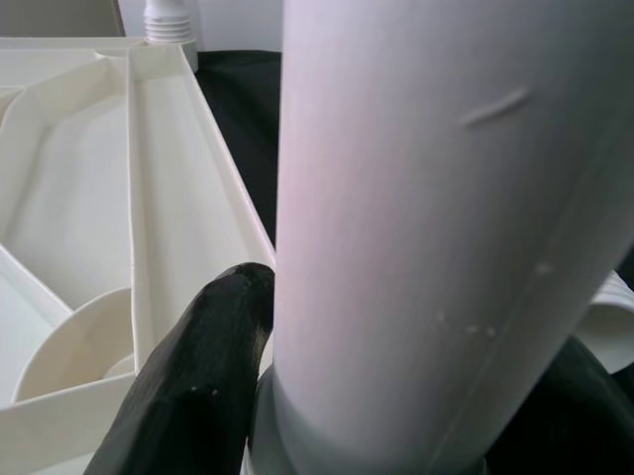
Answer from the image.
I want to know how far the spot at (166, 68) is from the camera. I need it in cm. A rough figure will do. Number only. 42
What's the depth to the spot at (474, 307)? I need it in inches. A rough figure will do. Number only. 2
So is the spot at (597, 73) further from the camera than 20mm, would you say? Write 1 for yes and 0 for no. 1
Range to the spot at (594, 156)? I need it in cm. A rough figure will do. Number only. 4
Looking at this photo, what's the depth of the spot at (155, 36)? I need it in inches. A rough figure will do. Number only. 17
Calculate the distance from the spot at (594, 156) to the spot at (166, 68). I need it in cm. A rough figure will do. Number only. 46
